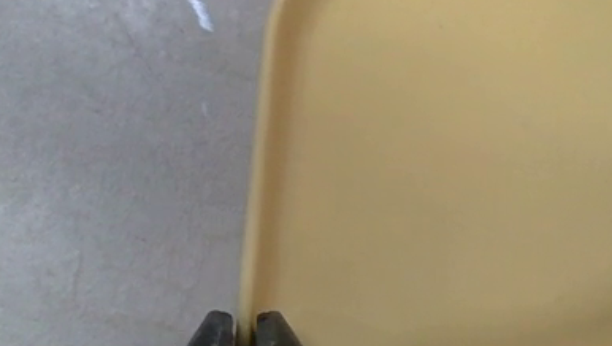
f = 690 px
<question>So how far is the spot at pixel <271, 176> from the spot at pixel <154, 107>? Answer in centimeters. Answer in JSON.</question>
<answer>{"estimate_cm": 3.3}</answer>
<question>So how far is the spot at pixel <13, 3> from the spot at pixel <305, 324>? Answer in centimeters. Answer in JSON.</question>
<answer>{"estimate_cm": 10.3}</answer>
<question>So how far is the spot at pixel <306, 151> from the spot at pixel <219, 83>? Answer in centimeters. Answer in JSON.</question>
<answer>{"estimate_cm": 2.6}</answer>
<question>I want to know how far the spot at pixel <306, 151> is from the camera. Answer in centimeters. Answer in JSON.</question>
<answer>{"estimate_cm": 16.2}</answer>
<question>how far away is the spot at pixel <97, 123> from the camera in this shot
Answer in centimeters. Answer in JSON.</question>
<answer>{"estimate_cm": 16.3}</answer>
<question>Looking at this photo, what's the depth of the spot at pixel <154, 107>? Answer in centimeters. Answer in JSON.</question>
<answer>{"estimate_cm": 16.4}</answer>
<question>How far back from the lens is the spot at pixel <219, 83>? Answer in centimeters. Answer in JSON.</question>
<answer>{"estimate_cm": 16.5}</answer>
